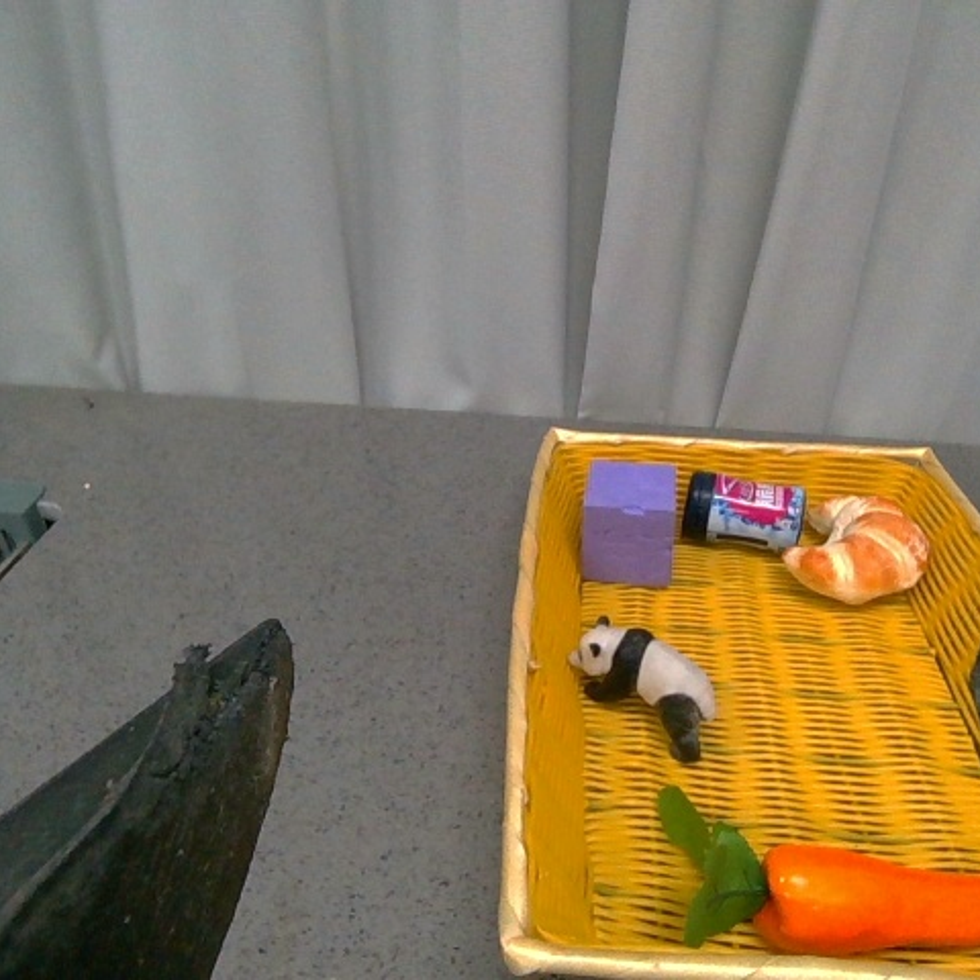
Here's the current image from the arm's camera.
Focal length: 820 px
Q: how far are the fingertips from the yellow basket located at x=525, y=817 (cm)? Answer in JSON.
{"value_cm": 23.9}

